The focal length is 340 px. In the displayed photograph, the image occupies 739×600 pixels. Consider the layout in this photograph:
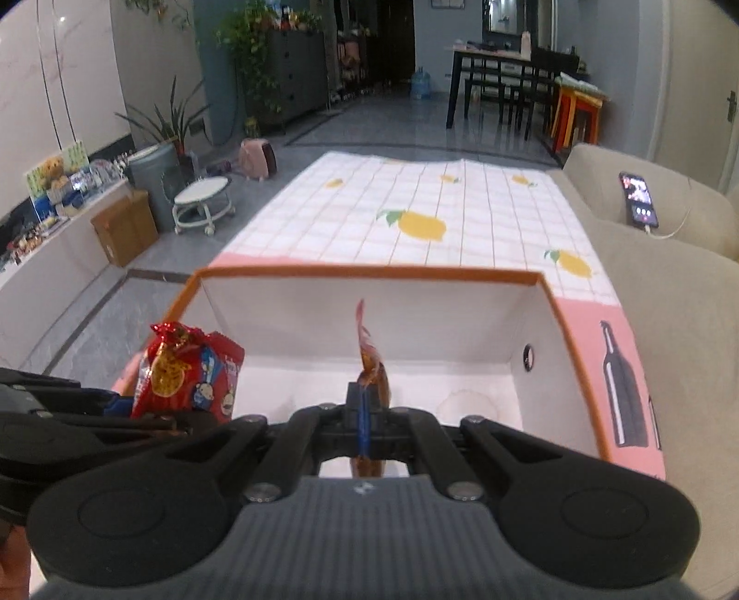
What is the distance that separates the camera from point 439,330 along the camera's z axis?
29.4 cm

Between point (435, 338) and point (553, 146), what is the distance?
2.482 meters

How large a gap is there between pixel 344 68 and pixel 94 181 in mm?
4206

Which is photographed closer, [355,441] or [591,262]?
[355,441]

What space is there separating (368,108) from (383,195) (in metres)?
3.376

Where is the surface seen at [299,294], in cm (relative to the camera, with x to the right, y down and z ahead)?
(-5.3, -1.4, 28.1)

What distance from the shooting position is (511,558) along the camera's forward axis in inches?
1.46

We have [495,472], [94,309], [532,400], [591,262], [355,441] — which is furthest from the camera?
[94,309]

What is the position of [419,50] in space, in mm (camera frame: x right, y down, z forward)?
(726, -3468, 3590)

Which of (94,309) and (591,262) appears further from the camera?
(94,309)

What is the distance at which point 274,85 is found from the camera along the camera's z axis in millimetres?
2276

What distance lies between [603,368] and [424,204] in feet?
1.331

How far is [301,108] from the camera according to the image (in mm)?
2804

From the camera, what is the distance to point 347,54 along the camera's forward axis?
4017 millimetres

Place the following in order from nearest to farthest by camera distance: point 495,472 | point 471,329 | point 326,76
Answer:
point 495,472 < point 471,329 < point 326,76

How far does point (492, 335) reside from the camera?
29.1cm

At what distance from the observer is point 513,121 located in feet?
9.694

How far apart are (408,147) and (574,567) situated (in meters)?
2.461

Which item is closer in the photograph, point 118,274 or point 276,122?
point 118,274

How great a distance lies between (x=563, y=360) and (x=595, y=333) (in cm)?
20.1

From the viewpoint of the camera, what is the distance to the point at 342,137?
2.432m

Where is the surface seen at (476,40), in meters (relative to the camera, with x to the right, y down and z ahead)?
(1.457, -3.513, 3.282)

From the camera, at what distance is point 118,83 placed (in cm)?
121.3
